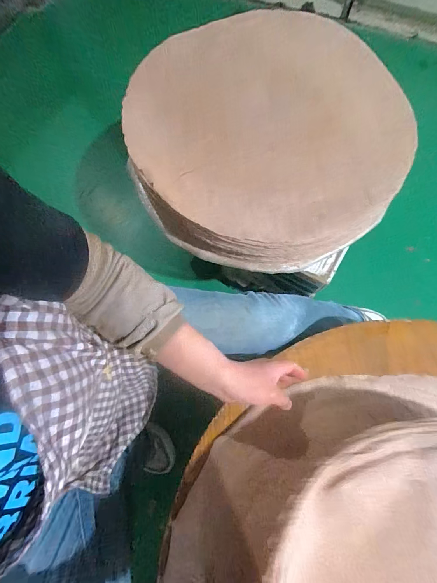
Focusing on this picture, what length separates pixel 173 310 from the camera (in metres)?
0.36

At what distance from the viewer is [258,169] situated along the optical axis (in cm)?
52.0

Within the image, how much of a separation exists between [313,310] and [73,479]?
0.50 metres

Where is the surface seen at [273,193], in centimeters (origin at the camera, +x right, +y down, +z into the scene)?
(9.7, -17.5, 50.1)

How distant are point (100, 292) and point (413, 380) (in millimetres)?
490

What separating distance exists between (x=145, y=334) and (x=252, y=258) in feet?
0.90

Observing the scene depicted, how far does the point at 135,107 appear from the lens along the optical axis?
0.65 meters

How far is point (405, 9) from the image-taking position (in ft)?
3.36

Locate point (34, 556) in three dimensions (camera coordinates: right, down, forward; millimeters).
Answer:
(-247, 355, 377)

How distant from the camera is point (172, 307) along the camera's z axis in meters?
0.36

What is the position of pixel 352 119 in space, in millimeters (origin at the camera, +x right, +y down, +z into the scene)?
(258, -329, 544)

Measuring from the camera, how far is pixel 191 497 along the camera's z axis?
41.7cm

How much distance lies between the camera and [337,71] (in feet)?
1.94

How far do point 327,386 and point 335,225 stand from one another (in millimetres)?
265

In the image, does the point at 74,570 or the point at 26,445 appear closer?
the point at 26,445

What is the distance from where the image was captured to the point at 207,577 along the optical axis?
0.38 m

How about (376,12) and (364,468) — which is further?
(376,12)

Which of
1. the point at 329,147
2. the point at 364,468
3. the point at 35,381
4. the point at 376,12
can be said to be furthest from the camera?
the point at 376,12

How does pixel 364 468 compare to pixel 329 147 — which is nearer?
pixel 364 468

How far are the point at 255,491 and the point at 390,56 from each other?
1.62 m

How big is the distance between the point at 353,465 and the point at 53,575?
0.43 meters

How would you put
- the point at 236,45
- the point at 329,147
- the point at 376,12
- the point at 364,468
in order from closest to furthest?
the point at 364,468 < the point at 329,147 < the point at 236,45 < the point at 376,12

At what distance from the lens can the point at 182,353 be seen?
35.7 centimetres
